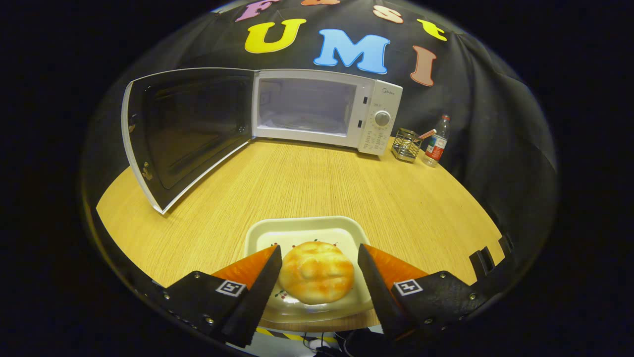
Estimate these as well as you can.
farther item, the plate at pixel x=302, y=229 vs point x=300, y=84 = point x=300, y=84
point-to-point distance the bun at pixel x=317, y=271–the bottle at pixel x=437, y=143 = 55.3 centimetres
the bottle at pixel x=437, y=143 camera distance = 42.4 centimetres
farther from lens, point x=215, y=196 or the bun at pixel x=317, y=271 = point x=215, y=196
